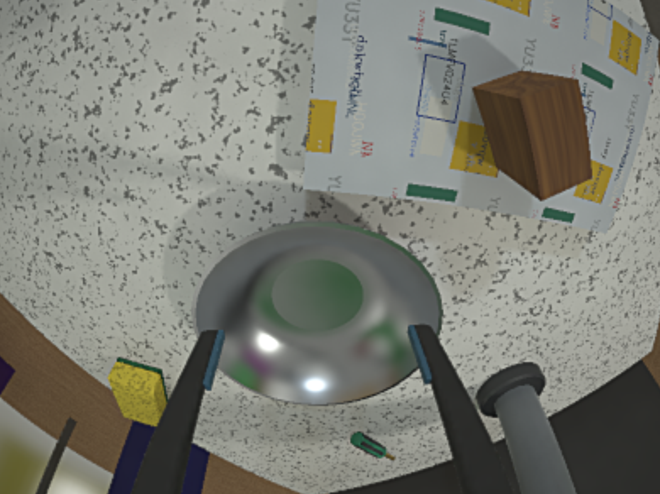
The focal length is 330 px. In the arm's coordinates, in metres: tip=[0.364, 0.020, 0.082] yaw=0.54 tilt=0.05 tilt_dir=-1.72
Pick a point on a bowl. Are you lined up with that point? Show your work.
Bowl: pixel (317, 312)
Spot straight below the gripper: (318, 228)
Gap right in the image ~ -0.003 m
Gap up in the image ~ -0.087 m
Image right, in the arm's axes = (cos(yaw), sin(yaw)) = (cos(0.54), sin(0.54)) = (0.858, 0.514)
Image up, in the arm's axes = (-sin(yaw), cos(yaw)) = (-0.514, 0.858)
Move = gap right * image right + gap up * image up = -0.003 * (0.858, 0.514) + (-0.087) * (-0.514, 0.858) = (0.042, -0.076) m
New position = tip + move = (0.364, 0.020) + (0.042, -0.076) = (0.406, -0.056) m
Distance to move = sqrt(0.042**2 + (-0.076)**2) = 0.087 m
Lined up (within 0.02 m)? 0.087 >= 0.02, so no
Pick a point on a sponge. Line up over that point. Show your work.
Sponge: pixel (139, 389)
Spot straight below the gripper: (318, 228)
Gap right in the image ~ -0.191 m
Gap up in the image ~ -0.177 m
Image right, in the arm's axes = (cos(yaw), sin(yaw)) = (cos(0.54), sin(0.54)) = (0.858, 0.514)
Image up, in the arm's axes = (-sin(yaw), cos(yaw)) = (-0.514, 0.858)
Move = gap right * image right + gap up * image up = -0.191 * (0.858, 0.514) + (-0.177) * (-0.514, 0.858) = (-0.073, -0.250) m
New position = tip + move = (0.364, 0.020) + (-0.073, -0.250) = (0.291, -0.230) m
Distance to move = sqrt((-0.073)**2 + (-0.250)**2) = 0.260 m
Lined up to begin with (within 0.02 m)? 0.260 >= 0.02, so no
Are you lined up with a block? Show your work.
Block: pixel (537, 131)
Spot straight below the gripper: (318, 228)
Gap right in the image ~ 0.096 m
Gap up in the image ~ 0.077 m
Image right, in the arm's axes = (cos(yaw), sin(yaw)) = (cos(0.54), sin(0.54)) = (0.858, 0.514)
Image up, in the arm's axes = (-sin(yaw), cos(yaw)) = (-0.514, 0.858)
Move = gap right * image right + gap up * image up = 0.096 * (0.858, 0.514) + 0.077 * (-0.514, 0.858) = (0.043, 0.115) m
New position = tip + move = (0.364, 0.020) + (0.043, 0.115) = (0.407, 0.135) m
Distance to move = sqrt(0.043**2 + 0.115**2) = 0.123 m
Lined up (within 0.02 m)? 0.123 >= 0.02, so no
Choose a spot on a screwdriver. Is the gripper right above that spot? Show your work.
Screwdriver: pixel (369, 445)
Spot straight below the gripper: (318, 228)
Gap right in the image ~ 0.060 m
Gap up in the image ~ -0.312 m
Image right, in the arm's axes = (cos(yaw), sin(yaw)) = (cos(0.54), sin(0.54)) = (0.858, 0.514)
Image up, in the arm's axes = (-sin(yaw), cos(yaw)) = (-0.514, 0.858)
Move = gap right * image right + gap up * image up = 0.060 * (0.858, 0.514) + (-0.312) * (-0.514, 0.858) = (0.212, -0.237) m
New position = tip + move = (0.364, 0.020) + (0.212, -0.237) = (0.576, -0.217) m
Distance to move = sqrt(0.212**2 + (-0.237)**2) = 0.318 m
Lined up (within 0.02 m)? 0.318 >= 0.02, so no
